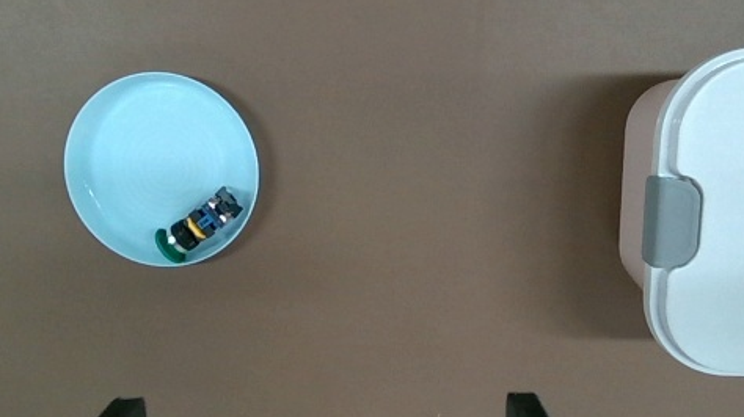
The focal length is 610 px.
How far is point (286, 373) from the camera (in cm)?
61.7
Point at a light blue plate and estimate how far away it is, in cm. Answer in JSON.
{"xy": [156, 141], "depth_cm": 58.3}
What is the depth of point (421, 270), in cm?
59.4
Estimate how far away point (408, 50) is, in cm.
56.1
